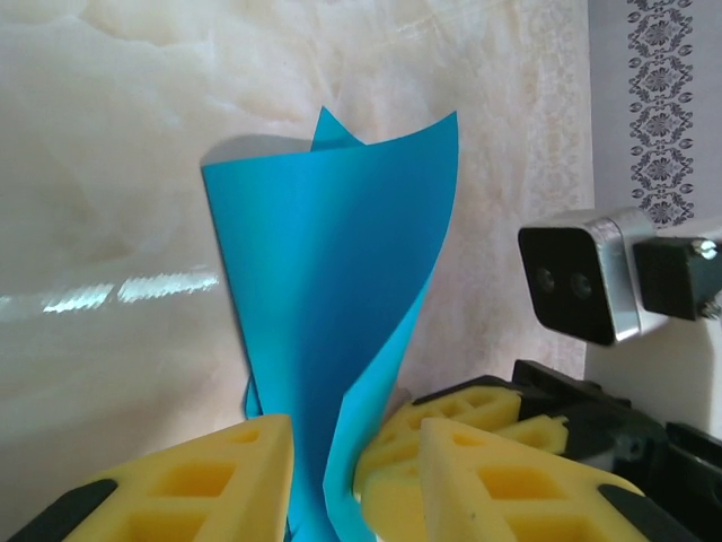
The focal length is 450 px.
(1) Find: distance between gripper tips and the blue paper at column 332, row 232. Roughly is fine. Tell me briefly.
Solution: Looks like 6 centimetres.
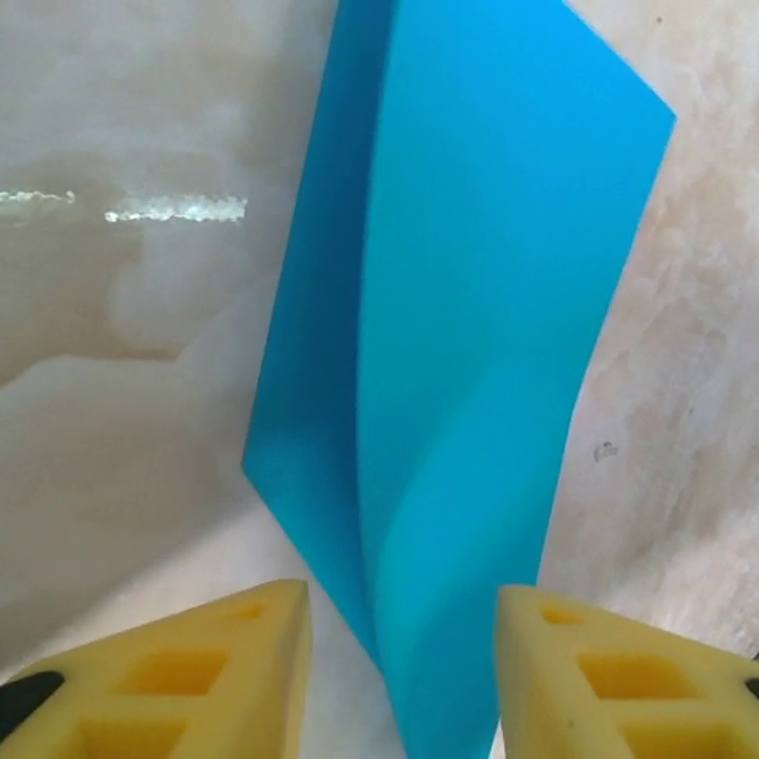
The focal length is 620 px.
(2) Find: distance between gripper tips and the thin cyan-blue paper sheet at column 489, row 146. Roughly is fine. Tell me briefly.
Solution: Looks like 8 centimetres.
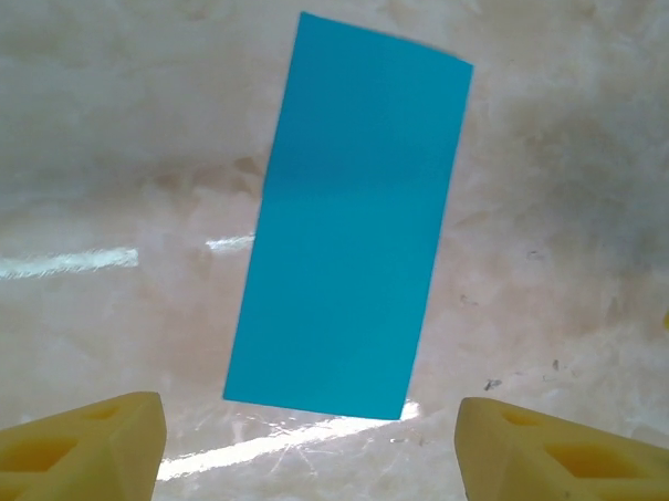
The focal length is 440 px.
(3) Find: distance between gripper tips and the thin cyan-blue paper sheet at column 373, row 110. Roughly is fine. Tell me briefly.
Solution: Looks like 17 centimetres.
